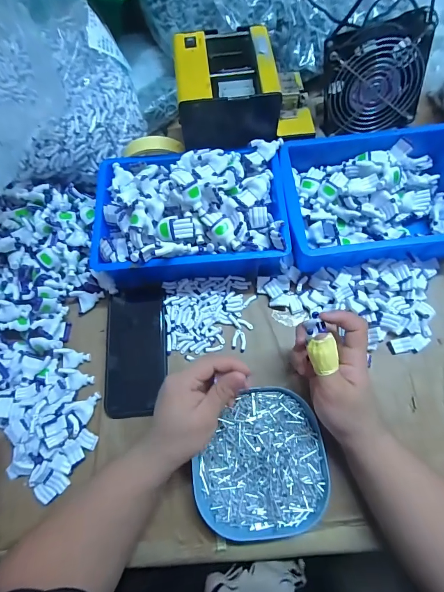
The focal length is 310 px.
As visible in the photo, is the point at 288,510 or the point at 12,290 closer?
the point at 288,510

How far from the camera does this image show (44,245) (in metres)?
0.42

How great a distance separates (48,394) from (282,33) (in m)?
0.63

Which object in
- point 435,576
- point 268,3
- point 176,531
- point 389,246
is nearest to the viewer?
point 435,576

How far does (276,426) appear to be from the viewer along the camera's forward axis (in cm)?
35.5

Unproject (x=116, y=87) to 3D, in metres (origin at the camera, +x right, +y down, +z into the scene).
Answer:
(-0.156, -0.308, 0.463)

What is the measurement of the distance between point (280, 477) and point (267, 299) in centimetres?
21.2

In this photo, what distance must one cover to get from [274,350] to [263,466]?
13.4 centimetres

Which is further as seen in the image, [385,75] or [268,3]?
[268,3]

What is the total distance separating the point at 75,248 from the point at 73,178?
4.86 inches

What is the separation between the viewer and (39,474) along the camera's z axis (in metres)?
0.36

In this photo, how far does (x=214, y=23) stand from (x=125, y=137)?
0.22 metres

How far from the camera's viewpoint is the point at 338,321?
30.9 centimetres

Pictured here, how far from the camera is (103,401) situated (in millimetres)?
394

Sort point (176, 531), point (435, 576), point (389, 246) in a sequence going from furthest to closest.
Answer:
point (389, 246) > point (176, 531) > point (435, 576)

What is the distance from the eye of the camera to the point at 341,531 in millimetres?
333

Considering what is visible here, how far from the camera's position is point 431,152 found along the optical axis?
45.5cm

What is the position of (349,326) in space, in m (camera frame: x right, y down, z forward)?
(0.126, 0.031, 0.309)

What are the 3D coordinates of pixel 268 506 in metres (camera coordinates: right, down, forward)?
(0.049, 0.223, 0.333)

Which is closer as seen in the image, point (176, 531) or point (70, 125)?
point (176, 531)

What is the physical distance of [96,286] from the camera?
0.45 metres

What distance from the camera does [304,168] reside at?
1.548ft

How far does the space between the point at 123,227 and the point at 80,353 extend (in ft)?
0.59
